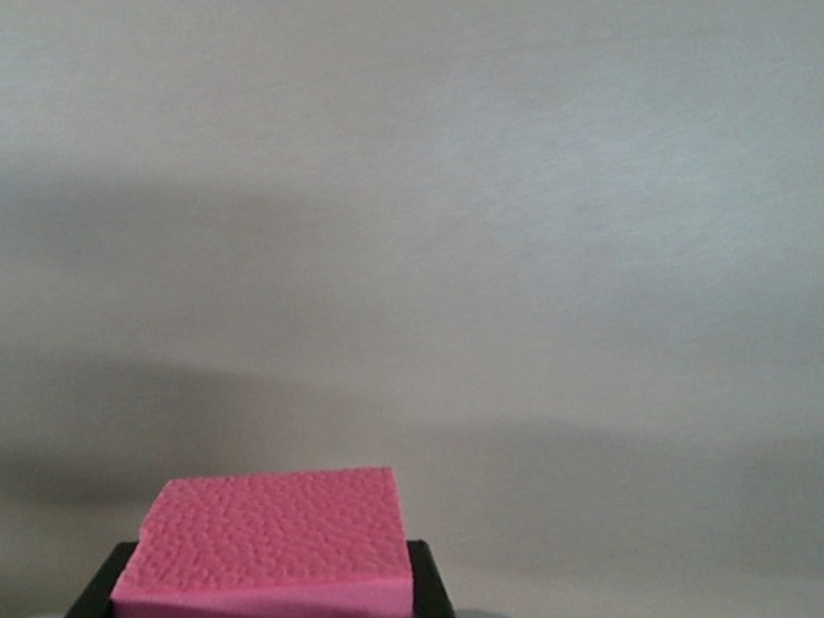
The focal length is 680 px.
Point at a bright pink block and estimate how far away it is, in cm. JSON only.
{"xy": [264, 588], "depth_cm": 13.0}
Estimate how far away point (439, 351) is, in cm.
29.1
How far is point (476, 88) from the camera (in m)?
0.272
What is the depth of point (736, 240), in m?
0.277
